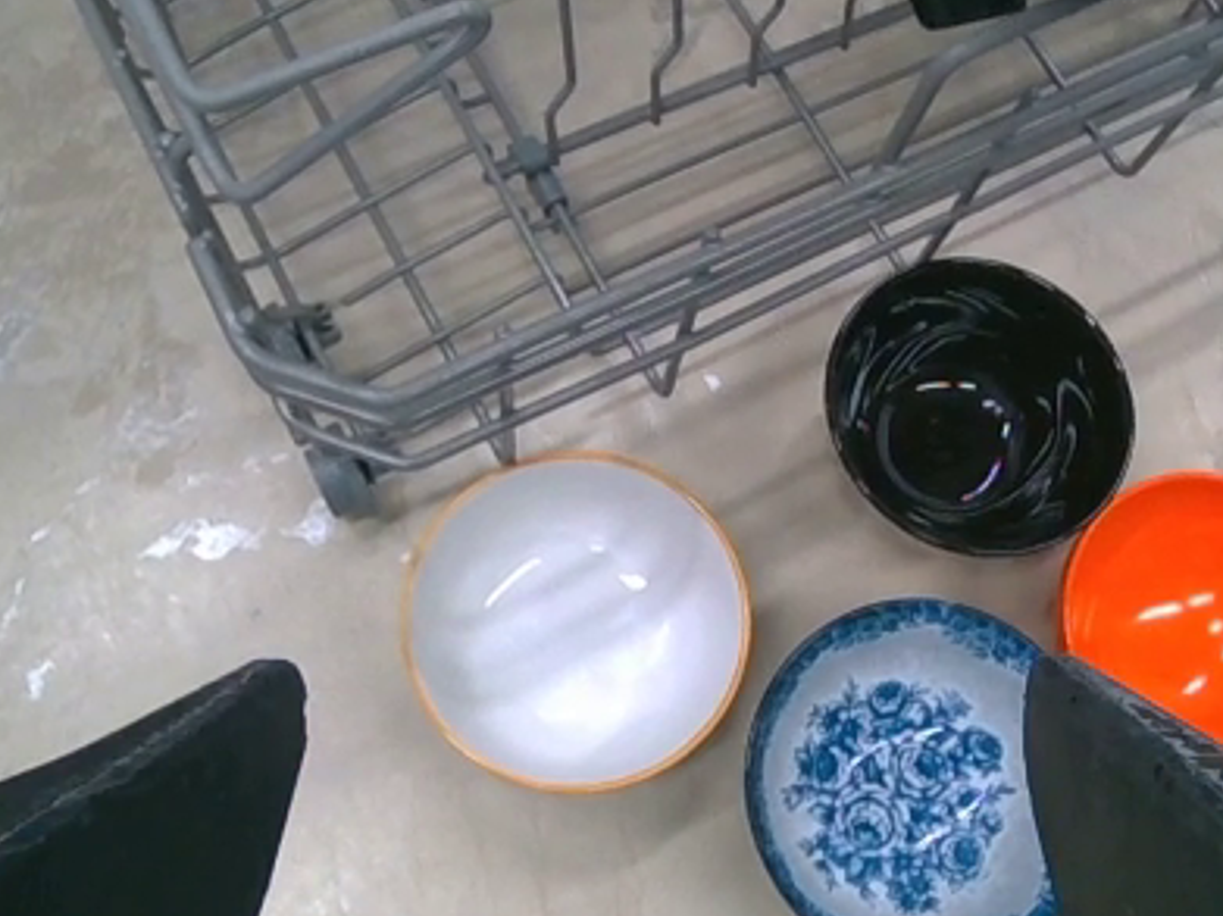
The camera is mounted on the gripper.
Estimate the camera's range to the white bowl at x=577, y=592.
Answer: 43.4 cm
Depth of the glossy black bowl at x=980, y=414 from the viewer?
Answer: 47.3 cm
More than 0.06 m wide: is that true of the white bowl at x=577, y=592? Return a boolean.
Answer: true
